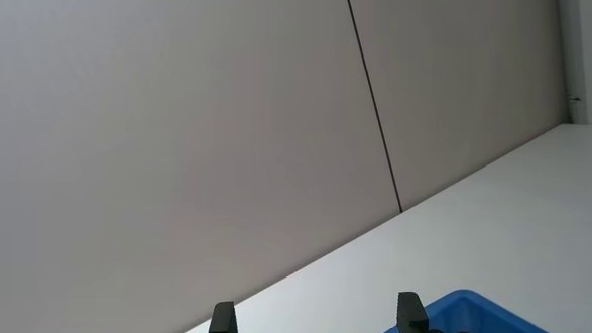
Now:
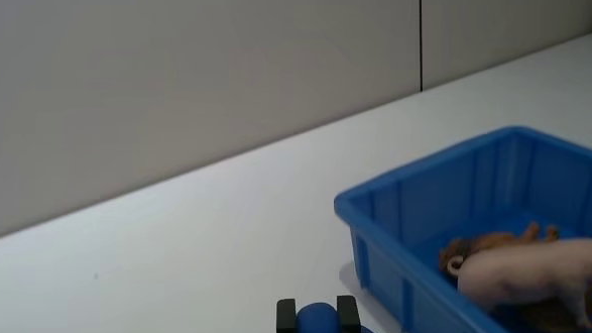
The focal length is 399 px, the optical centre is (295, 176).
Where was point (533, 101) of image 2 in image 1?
[504, 217]
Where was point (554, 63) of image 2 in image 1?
[525, 165]
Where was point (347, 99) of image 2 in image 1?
[330, 233]
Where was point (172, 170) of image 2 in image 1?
[171, 330]
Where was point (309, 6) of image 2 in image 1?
[279, 164]
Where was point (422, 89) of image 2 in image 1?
[401, 209]
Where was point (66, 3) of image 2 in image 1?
[64, 210]
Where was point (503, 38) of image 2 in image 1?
[473, 147]
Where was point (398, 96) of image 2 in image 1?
[380, 219]
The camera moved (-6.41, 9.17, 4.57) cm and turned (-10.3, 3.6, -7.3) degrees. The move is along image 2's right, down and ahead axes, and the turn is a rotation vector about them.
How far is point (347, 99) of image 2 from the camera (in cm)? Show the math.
Match in image 1: (330, 233)
Lens distortion: small
With the camera's turn undone = (330, 233) rotated by (10.3, -3.6, 7.3) degrees = (302, 163)
Parallax in y = 163 - 99 = 64 px
Pixels from centre = 163 - 176 = -13 px
Depth = (focal length × move down - pixels from centre × move ahead) / parallax = (399 × 9.17 - (-13) × 4.57) / 64 = (3658.83 - (-59.41)) / 64 = 3718.24 / 64 = 58.1 cm
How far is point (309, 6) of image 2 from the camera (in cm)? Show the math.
Match in image 1: (279, 164)
Lens distortion: small
With the camera's turn undone = (279, 164) rotated by (10.3, -3.6, 7.3) degrees = (260, 87)
Parallax in y = 87 - 6 = 81 px
Pixels from centre = 87 - 176 = -89 px
Depth = (focal length × move down - pixels from centre × move ahead) / parallax = (399 × 9.17 - (-89) × 4.57) / 81 = (3658.83 - (-406.73)) / 81 = 4065.56 / 81 = 50.2 cm
